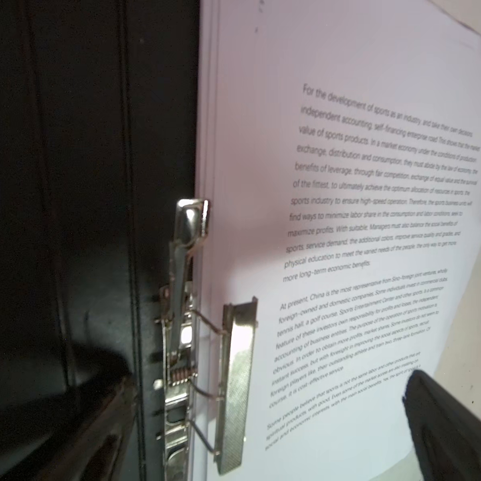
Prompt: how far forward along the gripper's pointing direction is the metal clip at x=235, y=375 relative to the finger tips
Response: 0.3 in

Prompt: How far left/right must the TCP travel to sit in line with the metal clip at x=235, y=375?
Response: left 0.5 in

